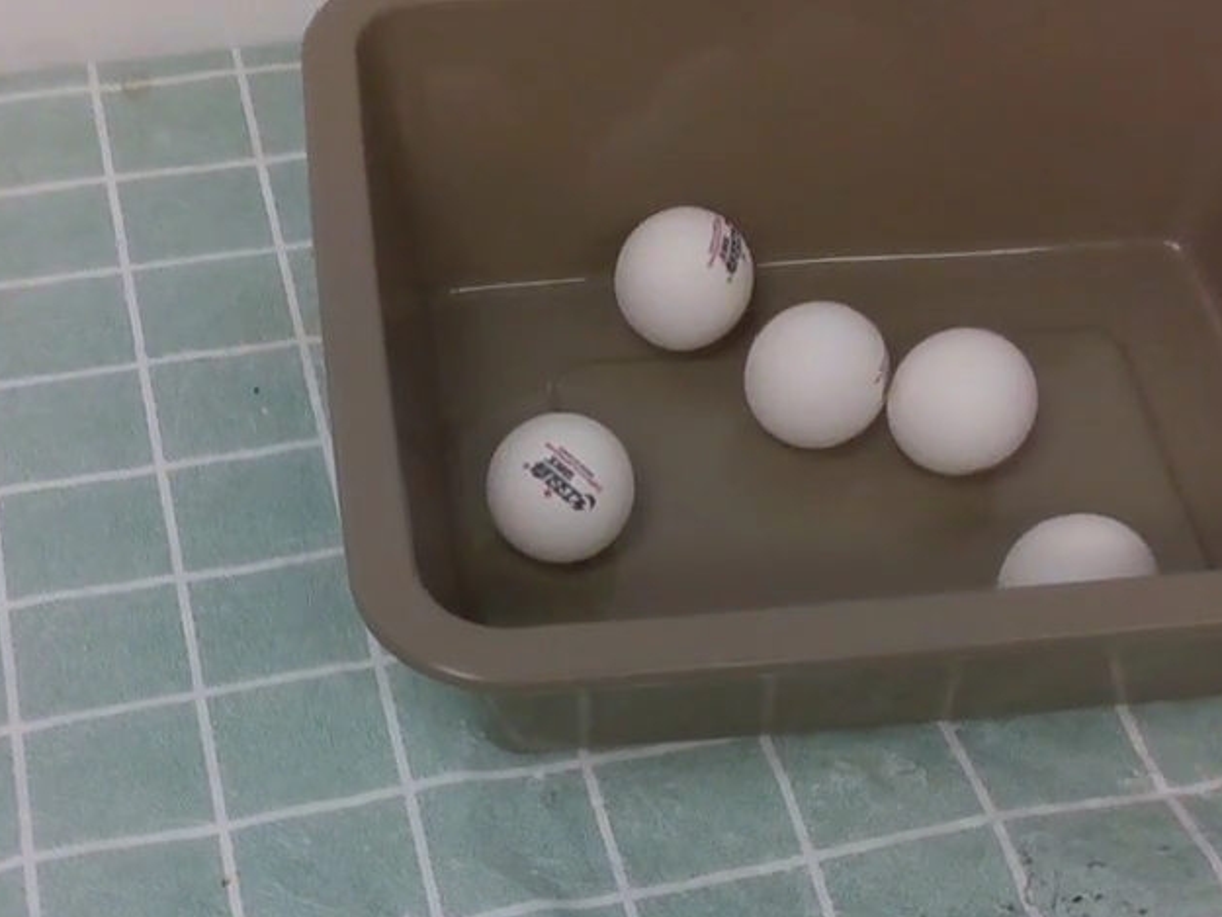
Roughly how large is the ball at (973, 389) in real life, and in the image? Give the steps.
Real span ≈ 4.0 cm
Edges: (907, 456), (1015, 348)
Apparent span = √((1015 - 907)² + (456 - 348)²) = 153 px
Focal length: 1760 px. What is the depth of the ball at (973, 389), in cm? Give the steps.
Distance from the camera = focal length · real span / apparent span = 1760 · 4.0 / 153 = 46.0 cm
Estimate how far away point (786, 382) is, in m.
0.49
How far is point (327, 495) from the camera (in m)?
0.49
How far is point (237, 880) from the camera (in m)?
0.43
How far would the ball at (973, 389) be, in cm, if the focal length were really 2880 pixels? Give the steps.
Distance from the camera = focal length · real span / apparent span = 2880 · 4.0 / 153 = 75.3 cm
